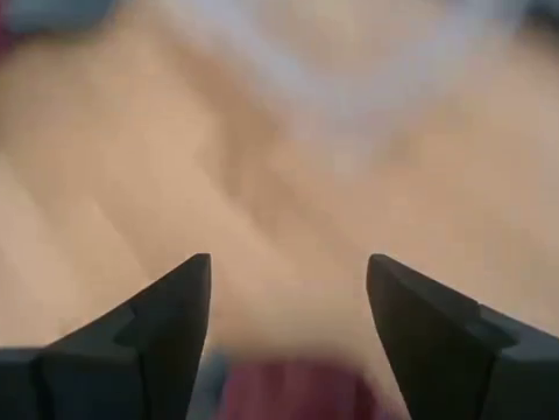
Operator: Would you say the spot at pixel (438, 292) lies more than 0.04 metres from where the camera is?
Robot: Yes.
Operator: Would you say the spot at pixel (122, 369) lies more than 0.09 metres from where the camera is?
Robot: No.
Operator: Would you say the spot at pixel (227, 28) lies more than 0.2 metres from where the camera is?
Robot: Yes.
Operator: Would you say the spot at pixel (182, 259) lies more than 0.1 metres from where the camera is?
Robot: Yes.
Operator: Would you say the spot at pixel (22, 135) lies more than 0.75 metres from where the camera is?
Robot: No.
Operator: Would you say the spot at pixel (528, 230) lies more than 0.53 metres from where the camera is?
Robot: No.
